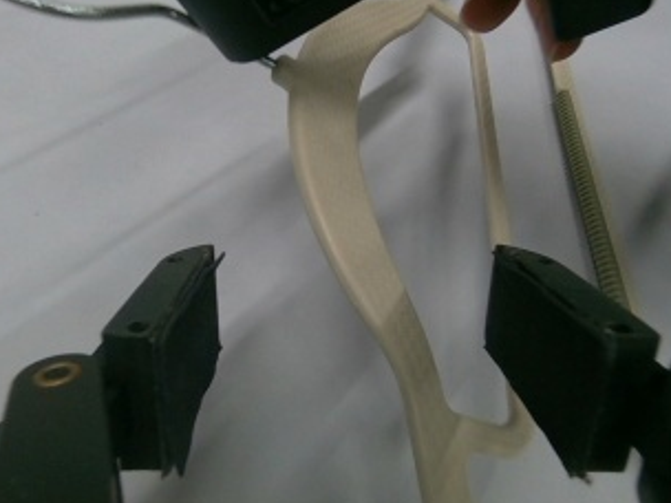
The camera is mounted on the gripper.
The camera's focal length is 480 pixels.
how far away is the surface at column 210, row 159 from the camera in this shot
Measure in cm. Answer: 15.3 cm
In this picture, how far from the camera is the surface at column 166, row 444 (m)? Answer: 0.067 m
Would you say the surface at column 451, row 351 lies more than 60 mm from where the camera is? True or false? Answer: true
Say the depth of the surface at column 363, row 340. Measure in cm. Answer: 13.2 cm
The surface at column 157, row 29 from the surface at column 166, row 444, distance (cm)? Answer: 16.7 cm
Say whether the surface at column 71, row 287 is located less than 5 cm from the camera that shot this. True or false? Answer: false
